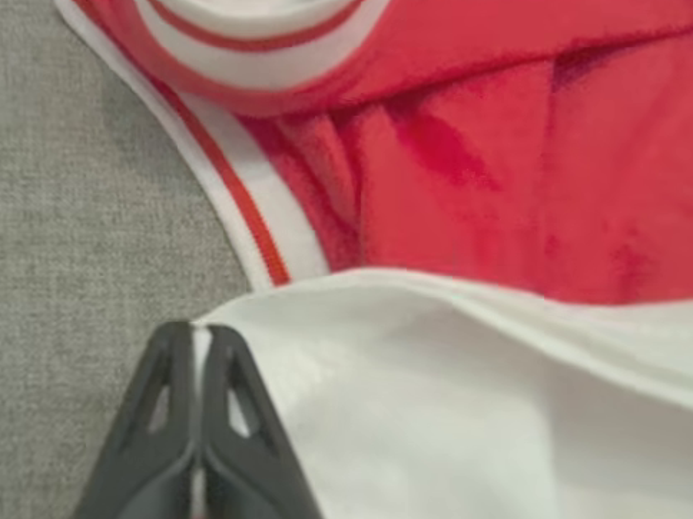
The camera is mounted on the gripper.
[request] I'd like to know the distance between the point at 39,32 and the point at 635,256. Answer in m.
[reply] 0.133 m.
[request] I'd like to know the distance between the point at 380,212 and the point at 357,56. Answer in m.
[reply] 0.031 m.
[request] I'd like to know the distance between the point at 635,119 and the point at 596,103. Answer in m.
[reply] 0.010 m.
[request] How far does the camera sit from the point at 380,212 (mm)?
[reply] 141 mm.
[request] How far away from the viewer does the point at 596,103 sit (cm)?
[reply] 18.2 cm.
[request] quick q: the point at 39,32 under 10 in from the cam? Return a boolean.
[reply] True
